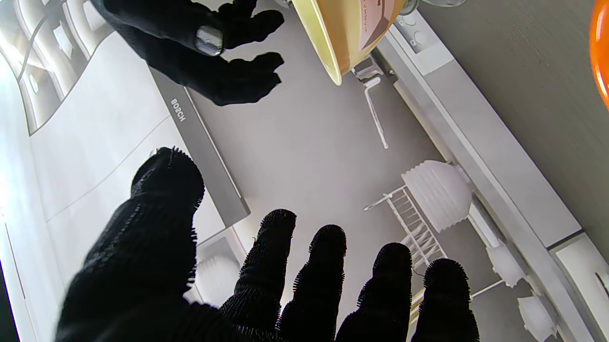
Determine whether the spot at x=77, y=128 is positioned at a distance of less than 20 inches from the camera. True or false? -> False.
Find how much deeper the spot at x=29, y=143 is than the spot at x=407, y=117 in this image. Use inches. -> 9 inches.
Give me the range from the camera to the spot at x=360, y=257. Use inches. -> 17 inches.
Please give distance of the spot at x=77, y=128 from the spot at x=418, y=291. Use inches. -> 31 inches.
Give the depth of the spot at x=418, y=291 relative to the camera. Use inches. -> 16 inches.
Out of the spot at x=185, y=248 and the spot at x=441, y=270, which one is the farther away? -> The spot at x=441, y=270.
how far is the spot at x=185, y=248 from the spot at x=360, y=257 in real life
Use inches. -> 16 inches.
